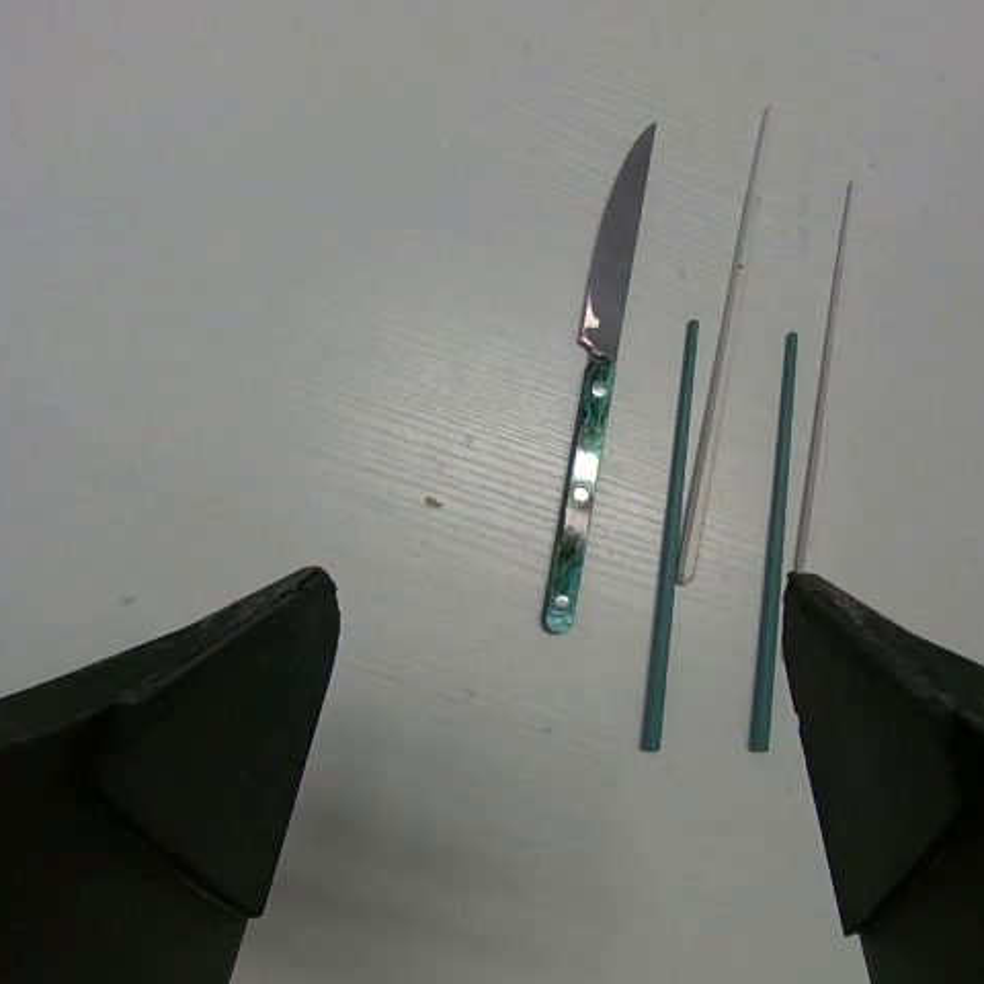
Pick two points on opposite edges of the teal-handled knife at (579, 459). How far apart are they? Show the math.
Real span ≈ 22.1 cm
Edge pixels: (551, 632), (631, 147)
Span in pixels = sqrt((631 - 551)^2 + (632 - 147)^2) = 492 px
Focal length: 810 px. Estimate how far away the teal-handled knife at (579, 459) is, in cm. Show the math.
Depth = focal length * real span / span in pixels = 810 * 22.1 / 492 = 36.4 cm
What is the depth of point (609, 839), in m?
0.329
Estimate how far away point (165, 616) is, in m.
0.305
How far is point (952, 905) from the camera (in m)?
0.080
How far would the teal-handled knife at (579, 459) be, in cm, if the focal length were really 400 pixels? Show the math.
Depth = focal length * real span / span in pixels = 400 * 22.1 / 492 = 18.0 cm
